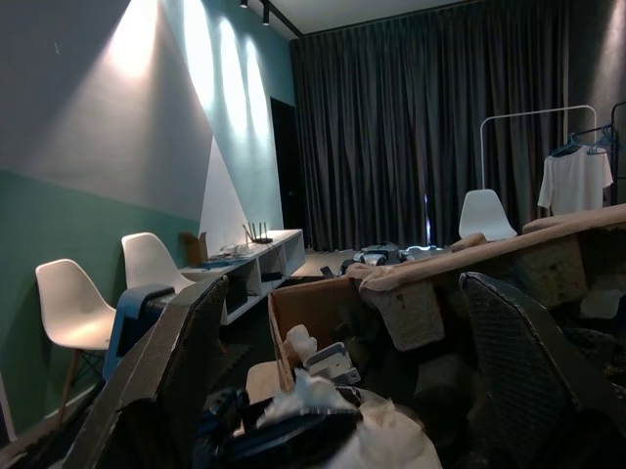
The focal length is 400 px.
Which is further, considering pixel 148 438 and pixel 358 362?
pixel 358 362

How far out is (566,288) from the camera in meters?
0.246

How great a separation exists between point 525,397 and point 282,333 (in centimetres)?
48.6

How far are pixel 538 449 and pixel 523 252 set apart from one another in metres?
0.195

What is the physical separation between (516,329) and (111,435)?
0.078m

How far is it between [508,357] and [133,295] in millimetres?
218

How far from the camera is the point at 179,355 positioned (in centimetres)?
7.5

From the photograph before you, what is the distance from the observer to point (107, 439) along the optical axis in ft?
0.197

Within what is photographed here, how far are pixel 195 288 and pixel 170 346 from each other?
2.4 cm

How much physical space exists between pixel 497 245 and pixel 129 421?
0.230 m

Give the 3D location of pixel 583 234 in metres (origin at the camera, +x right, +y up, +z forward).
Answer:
(0.170, -0.004, 0.248)

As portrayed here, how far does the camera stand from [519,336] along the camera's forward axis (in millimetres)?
81

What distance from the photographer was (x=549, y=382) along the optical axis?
7.0cm

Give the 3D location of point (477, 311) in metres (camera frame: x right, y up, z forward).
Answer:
(0.043, -0.022, 0.103)

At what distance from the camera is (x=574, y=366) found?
0.229 ft

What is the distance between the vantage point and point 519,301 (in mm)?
85

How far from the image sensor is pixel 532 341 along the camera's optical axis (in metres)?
0.076

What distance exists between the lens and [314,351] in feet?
1.623

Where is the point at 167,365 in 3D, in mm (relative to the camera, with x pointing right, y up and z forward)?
(-26, -25, 71)
